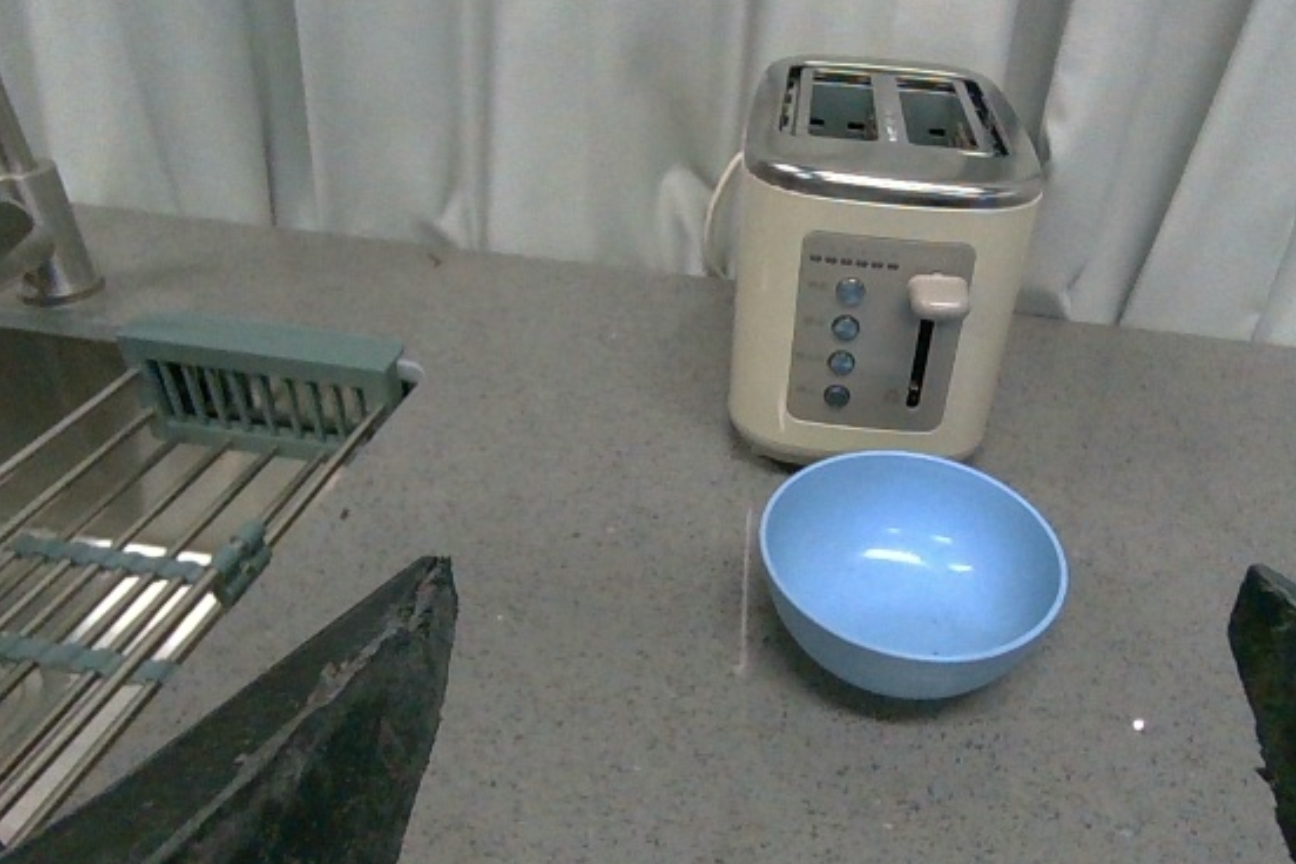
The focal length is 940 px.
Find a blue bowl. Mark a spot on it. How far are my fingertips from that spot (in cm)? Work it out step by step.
Where the fingertips would meet: pixel (843, 590), depth ~ 10.2 cm
Blue bowl: pixel (919, 576), depth ~ 46.6 cm
Forward = object depth - fingertip depth = 46.6 - 10.2 = 36.4 cm
Right of the fingertips ~ 7.5 cm
Down from the fingertips ~ 5.9 cm
Total distance = sqrt(forward**2 + right**2 + down**2) = sqrt(36.4**2 + 7.5**2 + 5.9**2) = 37.6 cm
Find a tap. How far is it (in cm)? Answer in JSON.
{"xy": [41, 247], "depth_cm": 63.9}
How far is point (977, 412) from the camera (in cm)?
51.6
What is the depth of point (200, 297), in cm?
68.9
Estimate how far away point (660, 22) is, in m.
0.66
